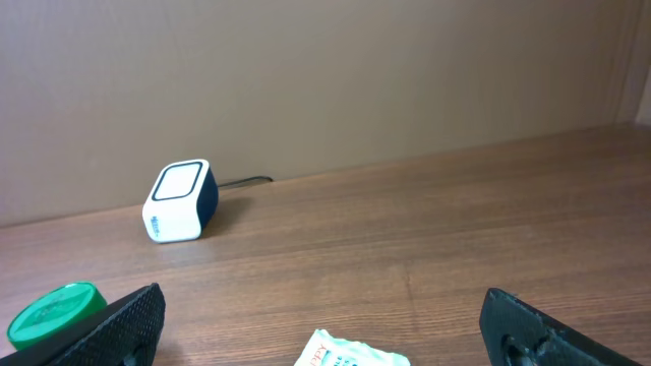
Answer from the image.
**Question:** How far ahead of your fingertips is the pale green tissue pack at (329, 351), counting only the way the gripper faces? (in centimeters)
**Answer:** Roughly 10.5cm ahead of the tips.

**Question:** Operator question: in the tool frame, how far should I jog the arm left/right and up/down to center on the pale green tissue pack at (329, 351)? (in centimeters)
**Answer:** You'd move 0.4cm right and 15.4cm down.

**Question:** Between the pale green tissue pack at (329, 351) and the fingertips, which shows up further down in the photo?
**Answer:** In the photo, the pale green tissue pack at (329, 351) appears further down.

